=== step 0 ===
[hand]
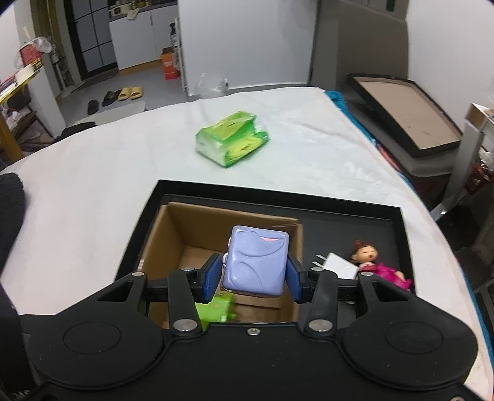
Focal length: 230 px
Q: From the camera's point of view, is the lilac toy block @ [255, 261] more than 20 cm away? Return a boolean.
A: false
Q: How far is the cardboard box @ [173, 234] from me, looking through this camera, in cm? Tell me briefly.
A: The cardboard box @ [173, 234] sits 26.9 cm from the camera.
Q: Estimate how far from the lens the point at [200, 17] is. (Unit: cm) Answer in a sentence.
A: Relative to the camera, the point at [200, 17] sits at a depth of 102.0 cm.
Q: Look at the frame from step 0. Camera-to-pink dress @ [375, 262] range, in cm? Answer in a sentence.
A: The distance from the camera to the pink dress @ [375, 262] is 30.3 cm.
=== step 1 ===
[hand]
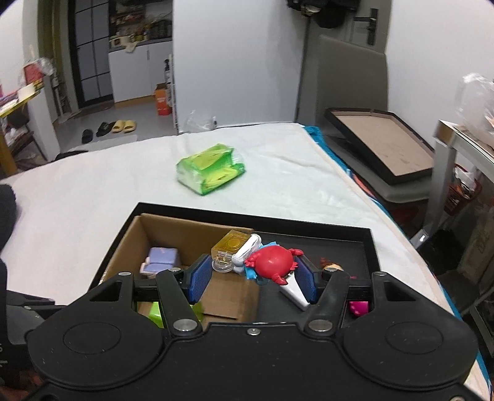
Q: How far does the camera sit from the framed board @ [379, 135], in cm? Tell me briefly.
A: The scene depth at the framed board @ [379, 135] is 70.3 cm.
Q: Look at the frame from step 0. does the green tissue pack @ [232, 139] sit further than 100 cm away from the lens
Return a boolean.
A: false
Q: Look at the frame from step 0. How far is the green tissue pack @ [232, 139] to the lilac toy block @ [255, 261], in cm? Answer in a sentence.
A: As the crow flies, the green tissue pack @ [232, 139] to the lilac toy block @ [255, 261] is 36.5 cm.
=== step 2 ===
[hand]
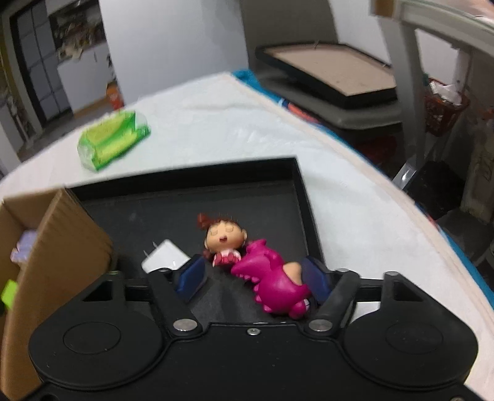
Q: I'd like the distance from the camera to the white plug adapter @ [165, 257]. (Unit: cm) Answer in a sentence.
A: Seen from the camera, the white plug adapter @ [165, 257] lies at a depth of 17.8 cm.
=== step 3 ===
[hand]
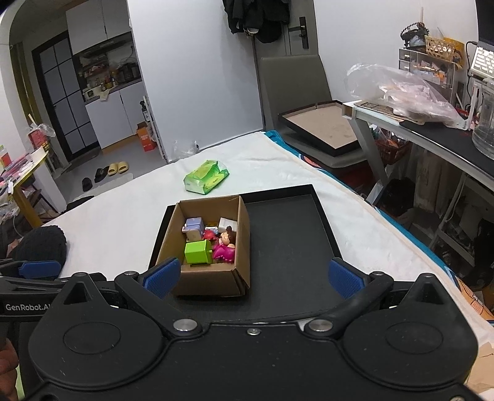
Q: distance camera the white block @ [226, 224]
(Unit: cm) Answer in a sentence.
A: From where the picture was taken, the white block @ [226, 224] is about 52.0 cm away.
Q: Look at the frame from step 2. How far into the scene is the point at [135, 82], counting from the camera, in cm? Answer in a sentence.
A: In camera coordinates, the point at [135, 82] has a depth of 117.8 cm.
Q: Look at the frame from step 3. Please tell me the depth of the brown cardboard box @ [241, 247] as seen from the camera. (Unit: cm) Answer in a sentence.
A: The range from the camera to the brown cardboard box @ [241, 247] is 41.7 cm.
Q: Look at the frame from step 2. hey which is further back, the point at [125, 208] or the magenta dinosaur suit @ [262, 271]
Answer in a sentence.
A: Seen from the camera, of the point at [125, 208] and the magenta dinosaur suit @ [262, 271] the further one is the point at [125, 208].
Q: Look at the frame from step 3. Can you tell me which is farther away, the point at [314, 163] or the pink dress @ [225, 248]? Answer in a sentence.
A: Ranking the point at [314, 163] and the pink dress @ [225, 248] by depth, the farther comes out as the point at [314, 163].
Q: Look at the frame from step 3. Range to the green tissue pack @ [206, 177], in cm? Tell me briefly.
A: The depth of the green tissue pack @ [206, 177] is 73.5 cm.
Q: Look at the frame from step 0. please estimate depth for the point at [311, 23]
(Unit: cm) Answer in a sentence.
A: Along the camera's viewing axis, the point at [311, 23] is 118.5 cm out.
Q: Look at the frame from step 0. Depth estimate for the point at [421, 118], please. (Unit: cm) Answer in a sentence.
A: In camera coordinates, the point at [421, 118] has a depth of 59.5 cm.
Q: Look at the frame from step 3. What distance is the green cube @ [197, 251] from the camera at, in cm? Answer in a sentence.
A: The z-distance from the camera to the green cube @ [197, 251] is 45.3 cm.
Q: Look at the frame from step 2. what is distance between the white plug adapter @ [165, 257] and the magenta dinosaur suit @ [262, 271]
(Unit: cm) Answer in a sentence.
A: The estimated distance from the magenta dinosaur suit @ [262, 271] to the white plug adapter @ [165, 257] is 8.2 cm.
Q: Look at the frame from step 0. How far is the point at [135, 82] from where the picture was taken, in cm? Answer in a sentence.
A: The camera is separated from the point at [135, 82] by 181.4 cm.
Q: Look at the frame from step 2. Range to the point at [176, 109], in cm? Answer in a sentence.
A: Along the camera's viewing axis, the point at [176, 109] is 44.8 cm out.
